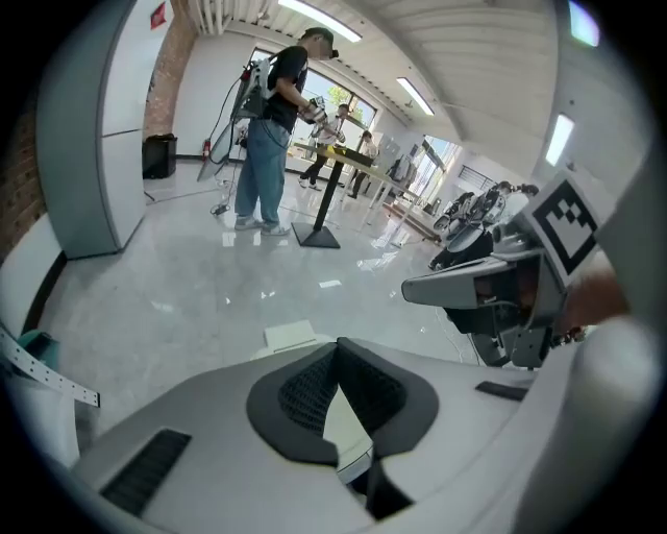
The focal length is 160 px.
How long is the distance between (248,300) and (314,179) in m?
2.841

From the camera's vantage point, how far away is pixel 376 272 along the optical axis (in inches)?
53.66

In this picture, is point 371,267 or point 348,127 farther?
point 348,127

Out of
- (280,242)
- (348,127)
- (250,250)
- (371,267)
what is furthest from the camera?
(348,127)

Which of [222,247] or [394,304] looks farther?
[394,304]

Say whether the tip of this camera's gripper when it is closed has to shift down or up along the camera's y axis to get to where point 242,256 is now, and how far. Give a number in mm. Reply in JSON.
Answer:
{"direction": "up", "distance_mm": 118}

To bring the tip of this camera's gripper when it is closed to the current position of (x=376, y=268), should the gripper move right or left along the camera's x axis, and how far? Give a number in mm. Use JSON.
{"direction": "right", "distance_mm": 373}

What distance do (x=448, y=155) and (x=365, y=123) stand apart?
368.5 cm

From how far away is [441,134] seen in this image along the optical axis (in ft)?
9.846

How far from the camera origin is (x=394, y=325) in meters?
0.959

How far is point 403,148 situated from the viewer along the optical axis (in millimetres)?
4264

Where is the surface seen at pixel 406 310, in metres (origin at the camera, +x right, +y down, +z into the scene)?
(0.548, 0.339, 1.125)

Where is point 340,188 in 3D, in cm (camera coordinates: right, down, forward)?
(12.6, -199.6, 380.0)

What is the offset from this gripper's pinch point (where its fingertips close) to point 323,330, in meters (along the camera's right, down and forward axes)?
(-0.068, 0.272, 0.657)

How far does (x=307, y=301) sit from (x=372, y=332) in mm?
412

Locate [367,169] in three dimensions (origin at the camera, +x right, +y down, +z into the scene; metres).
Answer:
(0.213, -0.644, 0.945)

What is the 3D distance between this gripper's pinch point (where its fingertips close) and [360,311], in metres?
0.885

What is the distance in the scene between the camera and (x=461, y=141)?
2702mm

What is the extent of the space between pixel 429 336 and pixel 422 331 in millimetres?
70

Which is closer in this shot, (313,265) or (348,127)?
(313,265)

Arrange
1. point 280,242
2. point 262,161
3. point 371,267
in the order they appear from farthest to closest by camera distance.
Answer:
point 371,267, point 280,242, point 262,161

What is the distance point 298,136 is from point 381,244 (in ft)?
10.903

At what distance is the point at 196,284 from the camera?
0.655 meters

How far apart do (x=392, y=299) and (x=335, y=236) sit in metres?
0.847

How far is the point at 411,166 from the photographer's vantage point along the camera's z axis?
4.731 meters

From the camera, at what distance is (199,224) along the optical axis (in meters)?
0.968

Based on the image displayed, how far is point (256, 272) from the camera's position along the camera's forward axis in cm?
87.8
